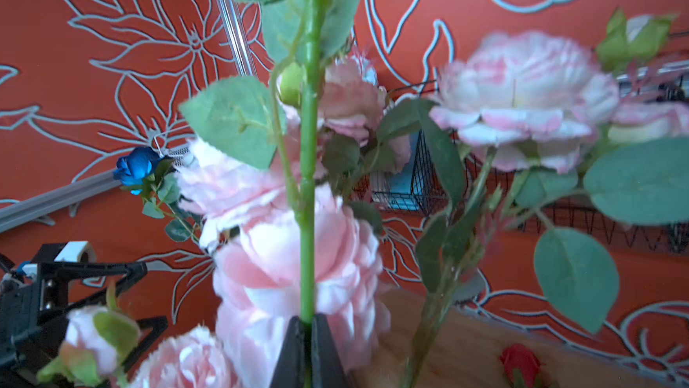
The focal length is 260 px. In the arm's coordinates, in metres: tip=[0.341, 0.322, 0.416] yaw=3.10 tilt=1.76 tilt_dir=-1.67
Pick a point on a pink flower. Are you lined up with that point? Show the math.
Pink flower: pixel (187, 386)
Spot straight below the gripper: (304, 328)
Error right in the image ~ -0.051 m
Error up in the image ~ 0.001 m
Image right, in the arm's axes = (cos(yaw), sin(yaw)) = (cos(3.10), sin(3.10)) = (-0.999, 0.042)
Image up, in the arm's axes = (-sin(yaw), cos(yaw)) = (-0.042, -0.999)
Move = error right * image right + error up * image up = -0.051 * (-0.999, 0.042) + 0.001 * (-0.042, -0.999) = (0.051, -0.003) m
New position = tip + move = (0.341, 0.322) + (0.051, -0.003) = (0.392, 0.319) m
Length of the move = sqrt(0.051**2 + (-0.003)**2) = 0.051 m
Lined up (within 0.02 m)? 0.051 >= 0.02, so no
